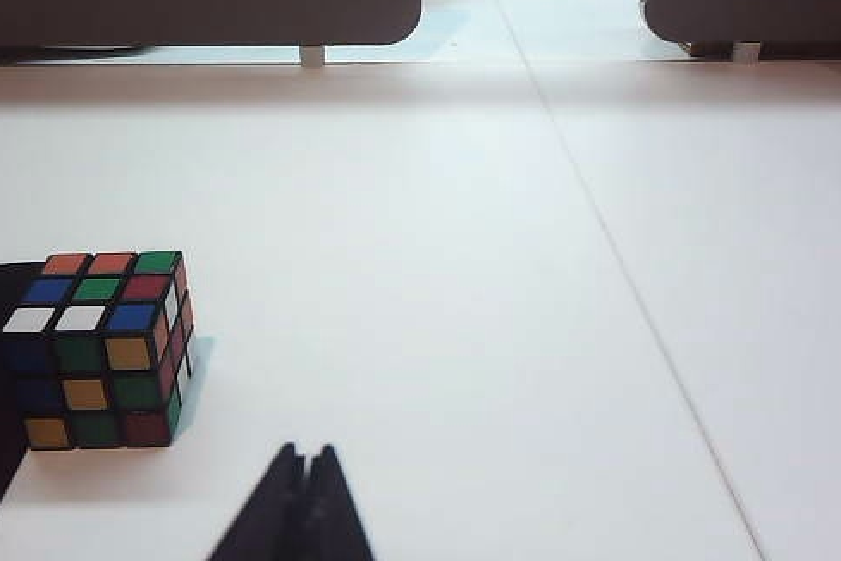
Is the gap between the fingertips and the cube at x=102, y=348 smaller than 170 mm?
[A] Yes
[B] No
B
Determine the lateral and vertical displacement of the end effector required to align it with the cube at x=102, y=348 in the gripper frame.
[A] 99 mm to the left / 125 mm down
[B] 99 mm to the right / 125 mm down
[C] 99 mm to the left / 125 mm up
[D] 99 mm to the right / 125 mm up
A
